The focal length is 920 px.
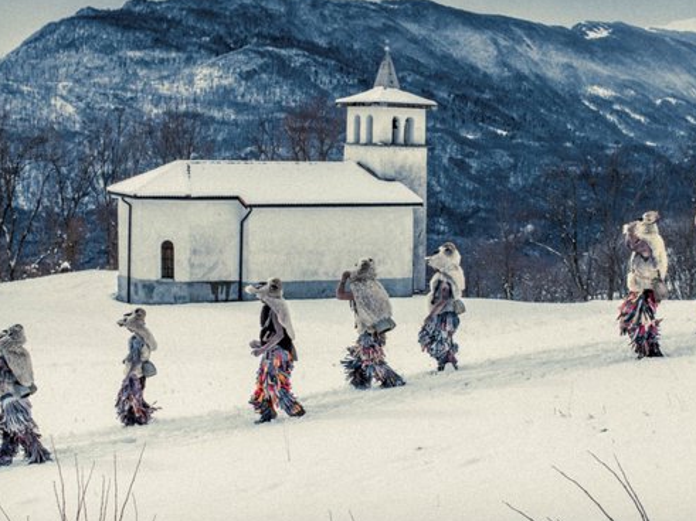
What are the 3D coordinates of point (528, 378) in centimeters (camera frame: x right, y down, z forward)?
(238, 157, 1214)

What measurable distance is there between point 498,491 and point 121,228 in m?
26.3

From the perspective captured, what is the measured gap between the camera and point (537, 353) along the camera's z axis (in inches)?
611

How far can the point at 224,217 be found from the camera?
103 feet

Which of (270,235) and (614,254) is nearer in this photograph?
(270,235)

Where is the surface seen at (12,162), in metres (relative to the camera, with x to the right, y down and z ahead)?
(-16.36, -4.80, 45.27)

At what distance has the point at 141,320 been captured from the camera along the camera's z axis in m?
12.8

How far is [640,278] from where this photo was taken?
1265 centimetres

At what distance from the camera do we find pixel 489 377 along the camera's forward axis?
42.1 ft

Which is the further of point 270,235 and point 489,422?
point 270,235

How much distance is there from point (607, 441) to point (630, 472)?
3.21ft

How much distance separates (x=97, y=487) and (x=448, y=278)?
7004 millimetres

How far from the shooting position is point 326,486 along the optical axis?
7720 millimetres

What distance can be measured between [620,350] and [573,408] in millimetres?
4815

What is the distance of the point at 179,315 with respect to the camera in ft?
90.2

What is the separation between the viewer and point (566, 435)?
8.51 meters

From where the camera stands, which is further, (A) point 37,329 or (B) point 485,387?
(A) point 37,329

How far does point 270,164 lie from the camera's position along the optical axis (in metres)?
33.6

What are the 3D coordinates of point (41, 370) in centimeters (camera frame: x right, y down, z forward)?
(-648, 233, 1961)

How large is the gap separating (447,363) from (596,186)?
32491 mm

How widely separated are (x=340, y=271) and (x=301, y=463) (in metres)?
22.9

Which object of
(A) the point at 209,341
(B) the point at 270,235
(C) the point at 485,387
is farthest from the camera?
(B) the point at 270,235

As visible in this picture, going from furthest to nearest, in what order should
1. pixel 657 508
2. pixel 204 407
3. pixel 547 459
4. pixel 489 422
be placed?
pixel 204 407
pixel 489 422
pixel 547 459
pixel 657 508
